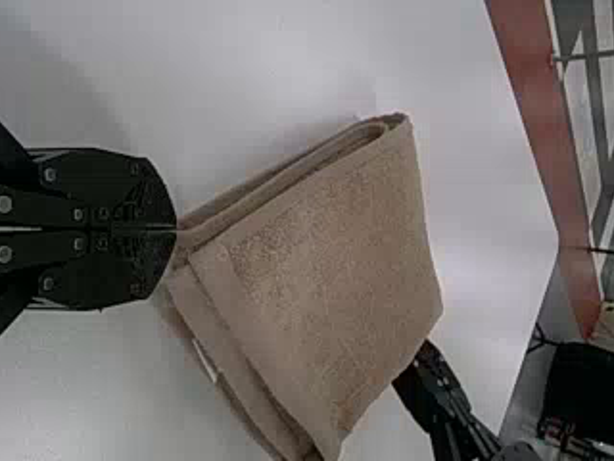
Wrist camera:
The surface at column 302, row 315 lies at roughly 246 mm from the camera.
The range from the camera to the towel seen at column 330, row 260 is 257 mm.
The surface at column 578, row 104 is at a depth of 3594 mm.
The depth of the surface at column 576, row 164 minus the depth of the surface at column 175, row 68 comes out to 3636 mm.
The distance from the surface at column 302, row 315 to the towel seen at column 330, row 260 is 38 mm.
